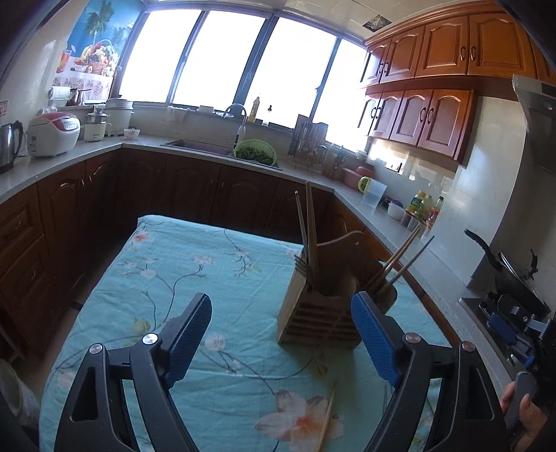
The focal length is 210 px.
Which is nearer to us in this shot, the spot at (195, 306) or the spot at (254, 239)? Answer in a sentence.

Between the spot at (195, 306) and the spot at (254, 239), the lens is nearest to the spot at (195, 306).

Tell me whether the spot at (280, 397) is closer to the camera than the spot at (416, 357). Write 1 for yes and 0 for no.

0

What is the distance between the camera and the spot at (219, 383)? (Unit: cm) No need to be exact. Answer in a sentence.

The distance between the lens and the spot at (219, 383) is 22 cm.

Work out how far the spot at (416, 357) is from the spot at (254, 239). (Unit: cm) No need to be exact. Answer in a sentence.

Measured point to point, the spot at (416, 357) and the spot at (254, 239) are 51 cm apart.

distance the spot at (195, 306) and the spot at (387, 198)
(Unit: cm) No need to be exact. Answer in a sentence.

distance from the spot at (195, 306) to the spot at (387, 198) is roughly 174 cm

